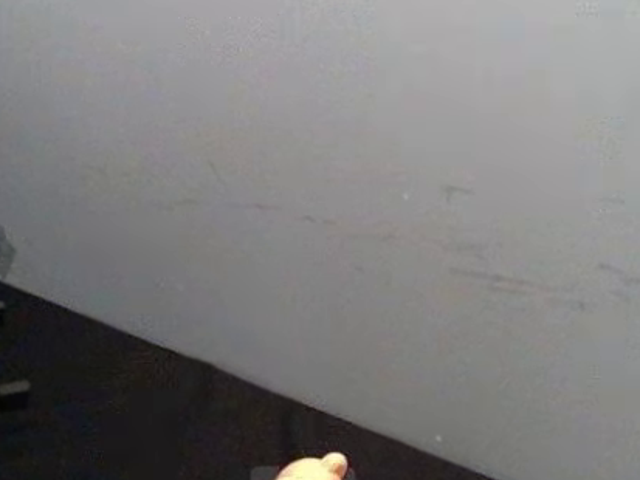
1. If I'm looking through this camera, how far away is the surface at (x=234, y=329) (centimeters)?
60.2 centimeters
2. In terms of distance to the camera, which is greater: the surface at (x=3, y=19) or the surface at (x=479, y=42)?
the surface at (x=3, y=19)
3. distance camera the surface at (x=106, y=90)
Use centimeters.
61.6 centimeters
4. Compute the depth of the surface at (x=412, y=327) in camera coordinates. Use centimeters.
49.5 centimeters
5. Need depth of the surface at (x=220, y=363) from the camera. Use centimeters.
62.3 centimeters
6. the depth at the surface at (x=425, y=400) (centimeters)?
50.5 centimeters
